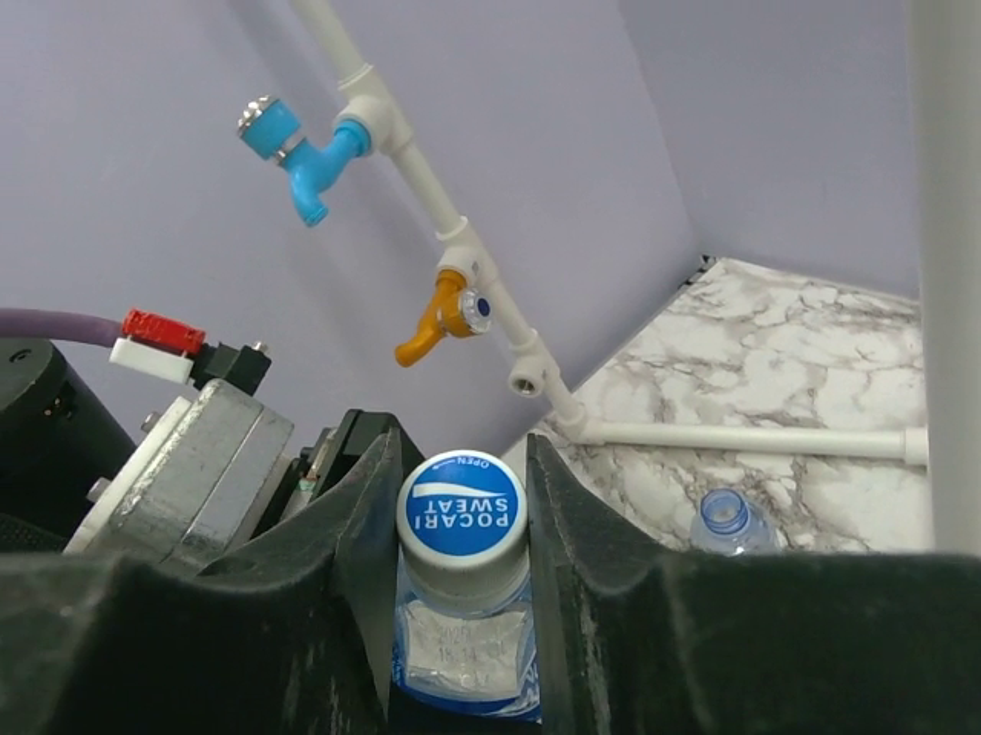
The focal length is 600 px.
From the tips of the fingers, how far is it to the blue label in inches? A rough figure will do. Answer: 1 inch
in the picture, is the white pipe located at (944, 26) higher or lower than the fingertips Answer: Higher
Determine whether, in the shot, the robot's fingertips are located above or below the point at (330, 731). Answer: Above
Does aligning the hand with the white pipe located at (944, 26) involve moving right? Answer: Yep
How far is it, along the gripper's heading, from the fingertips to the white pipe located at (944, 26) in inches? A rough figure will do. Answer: 3 inches
